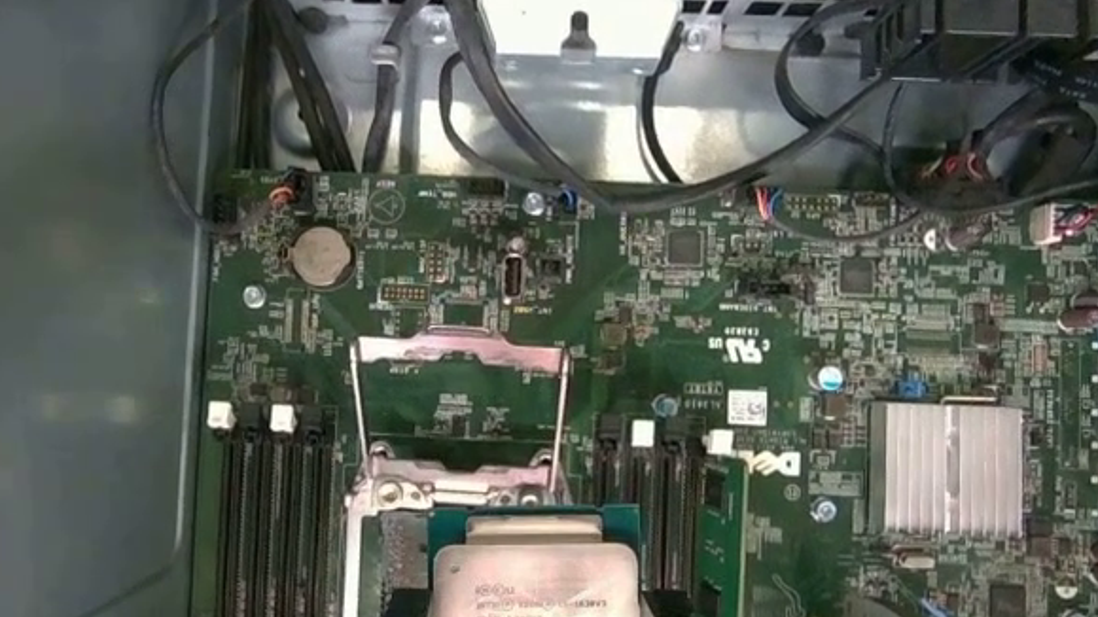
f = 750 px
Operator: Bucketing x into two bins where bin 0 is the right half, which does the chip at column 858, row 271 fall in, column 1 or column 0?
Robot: column 0
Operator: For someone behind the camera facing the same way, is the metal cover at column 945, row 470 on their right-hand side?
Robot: yes
